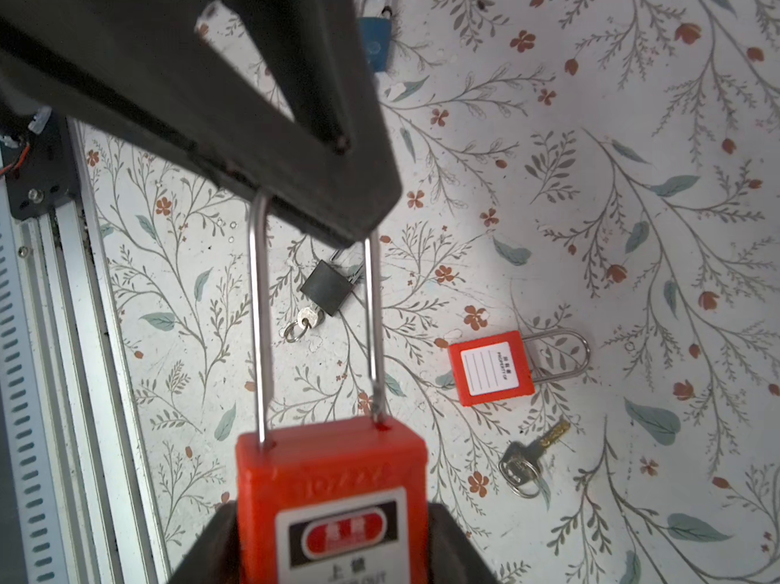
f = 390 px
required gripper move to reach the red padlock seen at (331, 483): right 0.1 centimetres, up 2.3 centimetres and back 0.8 centimetres
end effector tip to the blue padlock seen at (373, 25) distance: 33.0 centimetres
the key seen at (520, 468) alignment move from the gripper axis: right 12.5 centimetres and down 11.9 centimetres
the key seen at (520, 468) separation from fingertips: 21.0 centimetres
